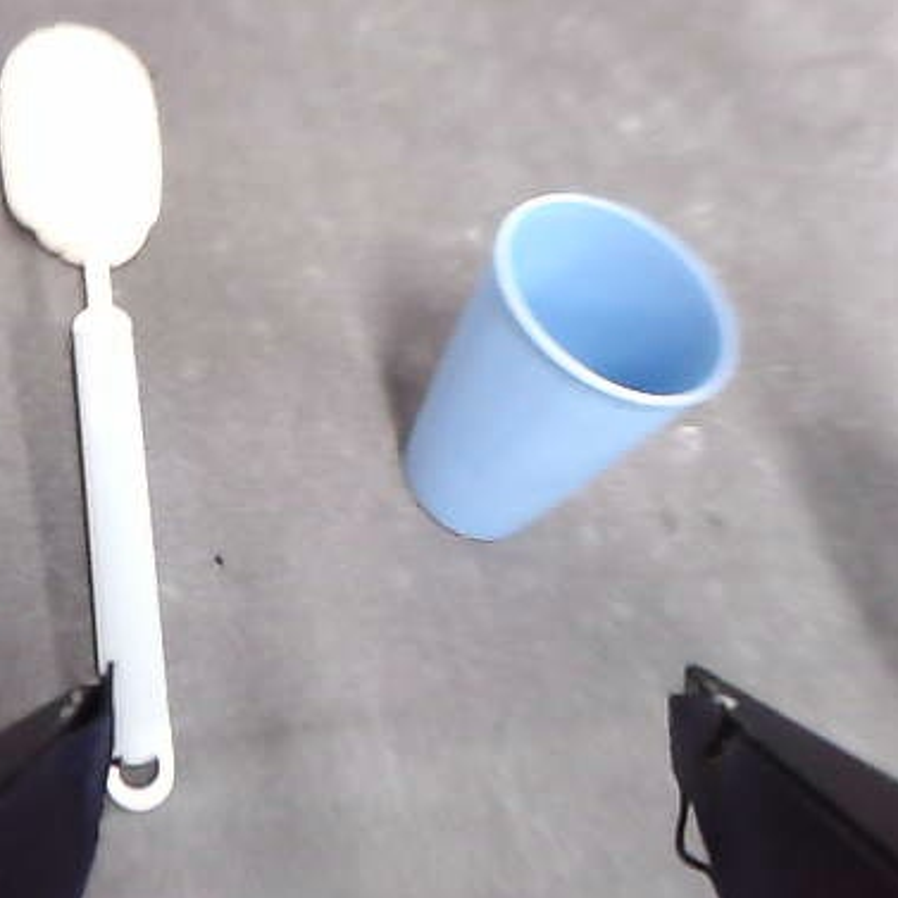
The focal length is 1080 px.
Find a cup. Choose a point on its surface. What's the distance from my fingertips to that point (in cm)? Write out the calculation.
Where the fingertips would meet: pixel (396, 708), depth ≈ 13.3 cm
Cup: pixel (599, 327), depth ≈ 38.5 cm
Ahead = object depth - fingertip depth = 38.5 - 13.3 = 25.2 cm
Right of the fingertips ≈ 7.2 cm
Down from the fingertips ≈ -8.5 cm
Total distance = sqrt(ahead^2 + right^2 + down^2) = sqrt(25.2^2 + 7.2^2 + (-8.5)^2) = 27.6 cm
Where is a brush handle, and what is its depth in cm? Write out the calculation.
Pixel: (127, 608)
Edges: (90, 558), (154, 552)
Apparent span = sqrt((154 - 90)^2 + (558 - 552)^2) = 64 px
Physical span ≈ 1.9 cm
Distance from the camera = focal length * physical span / apparent span = 1080 * 1.9 / 64 = 32.1 cm
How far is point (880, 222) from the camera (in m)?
0.64
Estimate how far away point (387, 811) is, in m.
0.33
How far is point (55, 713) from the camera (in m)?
0.12
